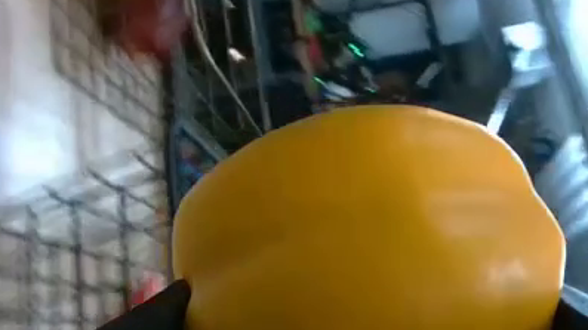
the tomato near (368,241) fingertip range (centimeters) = 3
